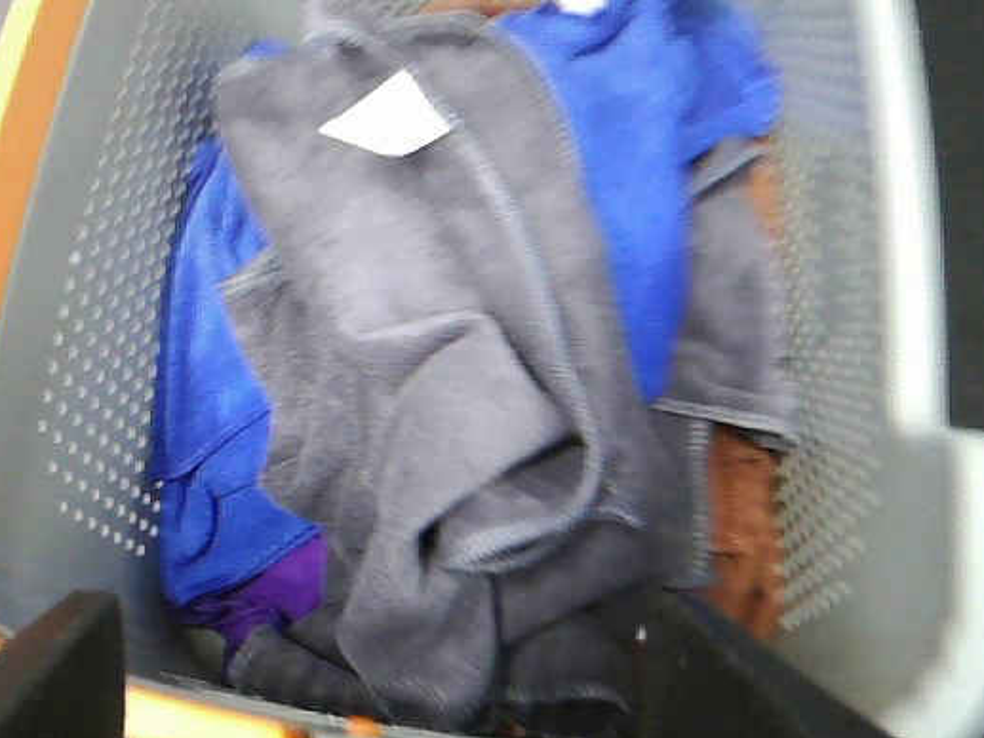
**Question:** Looking down the gripper's axis, how far ahead of the tips is the towel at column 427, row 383?
**Answer:** approximately 0.167 metres

**Question:** Is the grey basket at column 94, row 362 at a distance of less than 0.53 metres from the tips of the gripper fingers? Write 1 for yes and 0 for no.
**Answer:** 1

**Question:** Say whether the blue cloth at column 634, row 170 is less than 0.5 metres from the pincer tips. Write 1 for yes and 0 for no.
**Answer:** 1

**Question:** fingertip offset to the white label in gripper frame?
**Answer:** right 0.003 metres, up 0.054 metres, forward 0.220 metres

**Question:** Checking alignment with the towel: does the arm go left or right?
**Answer:** right

